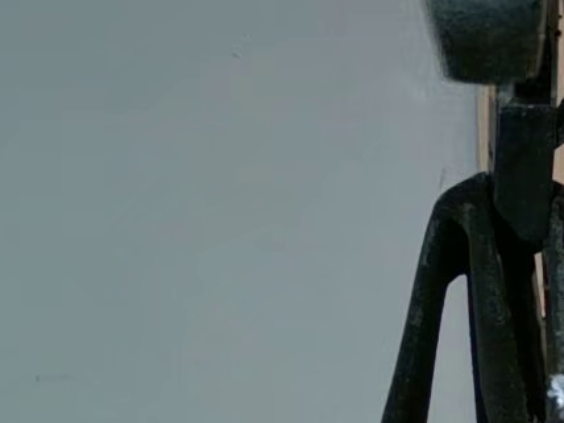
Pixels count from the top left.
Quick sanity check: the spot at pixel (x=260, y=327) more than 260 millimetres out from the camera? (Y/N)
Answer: Y.
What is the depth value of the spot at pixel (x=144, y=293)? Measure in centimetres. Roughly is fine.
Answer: 45 centimetres.
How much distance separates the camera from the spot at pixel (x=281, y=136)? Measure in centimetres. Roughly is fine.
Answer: 51 centimetres.
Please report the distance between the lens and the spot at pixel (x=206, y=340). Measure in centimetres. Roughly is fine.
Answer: 46 centimetres.
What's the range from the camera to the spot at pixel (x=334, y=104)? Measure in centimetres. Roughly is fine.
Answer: 54 centimetres.
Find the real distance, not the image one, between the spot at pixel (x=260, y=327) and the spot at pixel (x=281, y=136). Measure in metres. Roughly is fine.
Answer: 0.11 metres.
